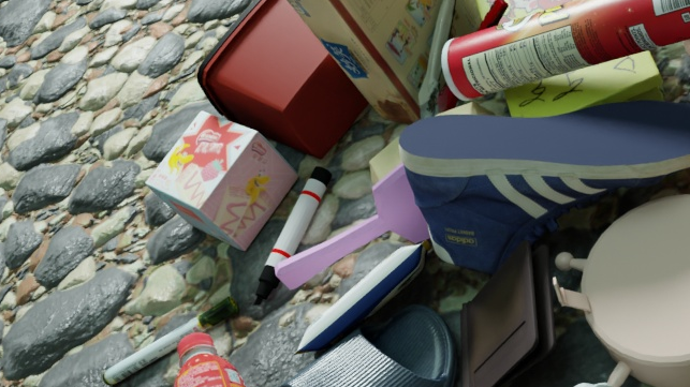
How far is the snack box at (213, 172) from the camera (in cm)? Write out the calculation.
Opposite edges: (176, 142), (273, 214)
Actual size ≈ 11.7 cm
Size in the image = √((273 − 176)² + (214 − 142)²) = 121 px
Focal length ≈ 980 px
Depth = focal length × actual size ÷ size in the image = 980 × 11.7 ÷ 121 = 94.8 cm
